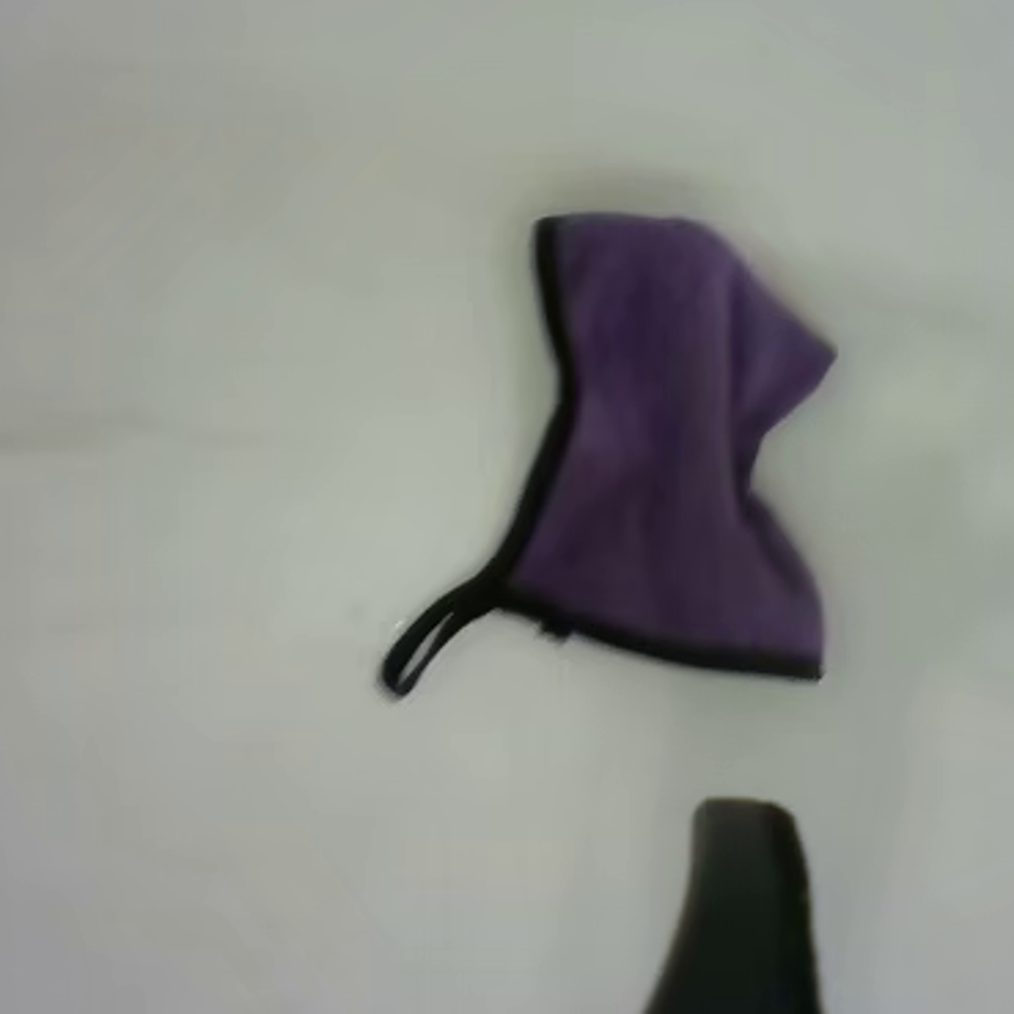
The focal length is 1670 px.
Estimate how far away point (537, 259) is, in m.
0.497
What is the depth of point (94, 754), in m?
0.509
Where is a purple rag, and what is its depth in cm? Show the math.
Pixel: (644, 548)
Edge pixels: (603, 642), (621, 216)
Apparent span = √((621 - 603)² + (642 - 216)²) = 426 px
True span ≈ 13.0 cm
Depth = focal length · true span / apparent span = 1670 · 13.0 / 426 = 51.0 cm
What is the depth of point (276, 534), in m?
0.509
